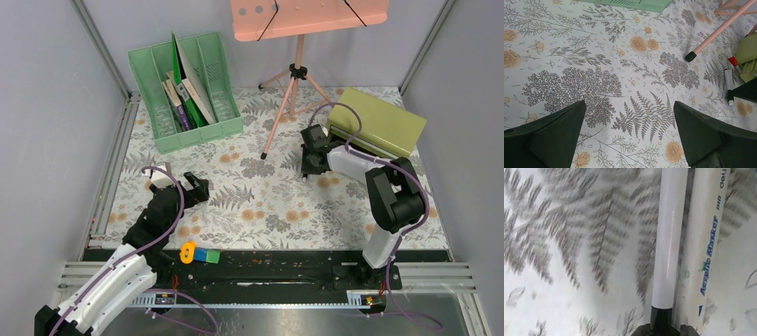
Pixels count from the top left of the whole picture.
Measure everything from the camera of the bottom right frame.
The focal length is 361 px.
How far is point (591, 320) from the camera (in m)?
0.169
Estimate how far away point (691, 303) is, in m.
0.153
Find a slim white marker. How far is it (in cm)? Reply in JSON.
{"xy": [670, 227], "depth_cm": 14.3}
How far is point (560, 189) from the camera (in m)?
0.149
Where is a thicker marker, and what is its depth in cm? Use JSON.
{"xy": [708, 211], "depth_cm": 13.8}
